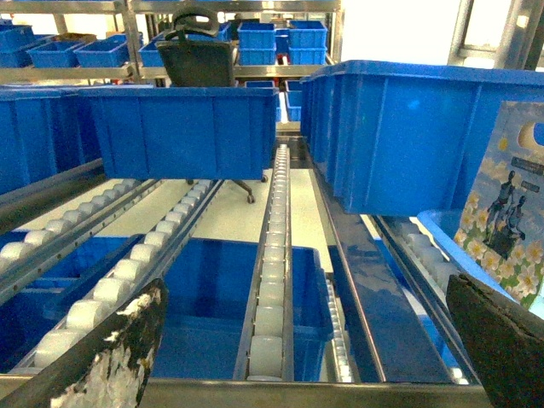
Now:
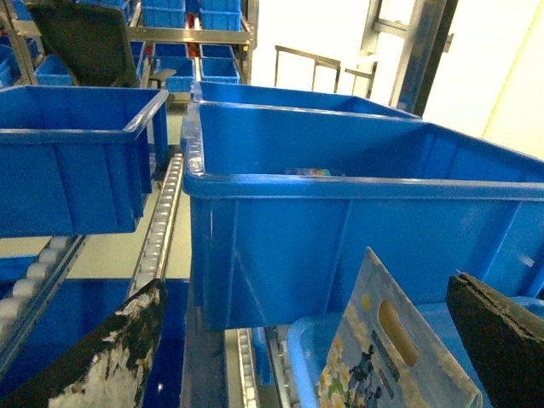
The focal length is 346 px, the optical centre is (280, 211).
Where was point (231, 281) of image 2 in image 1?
[374, 157]
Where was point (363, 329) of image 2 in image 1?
[501, 166]
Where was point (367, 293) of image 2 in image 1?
[504, 134]
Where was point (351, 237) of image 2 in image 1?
[478, 124]
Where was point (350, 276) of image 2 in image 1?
[474, 166]
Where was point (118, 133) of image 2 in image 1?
[261, 88]
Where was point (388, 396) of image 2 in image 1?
[533, 194]
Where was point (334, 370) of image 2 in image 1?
[469, 224]
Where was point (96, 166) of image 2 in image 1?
[241, 116]
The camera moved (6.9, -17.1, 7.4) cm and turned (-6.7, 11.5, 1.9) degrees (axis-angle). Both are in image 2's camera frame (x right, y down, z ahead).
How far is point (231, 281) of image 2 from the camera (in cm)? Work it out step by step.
Same point in image 1: (374, 157)
Lens distortion: small
Without the rotation = (374, 157) rotated by (6.7, -11.5, -1.9) degrees = (301, 115)
Parallax in y = 115 - 281 = -166 px
Pixels from centre = 115 - 211 = -96 px
Depth = (focal length × move down - pixels from centre × move ahead) / parallax = (346 × (-17.1) - (-96) × 7.4) / (-166) = (-5916.6 - (-710.4)) / (-166) = -5206.2 / (-166) = 31.4 cm
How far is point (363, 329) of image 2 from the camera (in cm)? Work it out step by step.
Same point in image 1: (501, 166)
Lens distortion: small
Without the rotation = (501, 166) rotated by (6.7, -11.5, -1.9) degrees = (415, 125)
Parallax in y = 125 - 329 = -204 px
Pixels from centre = 125 - 211 = -86 px
Depth = (focal length × move down - pixels from centre × move ahead) / parallax = (346 × (-17.1) - (-86) × 7.4) / (-204) = (-5916.6 - (-636.4)) / (-204) = -5280.2 / (-204) = 25.9 cm
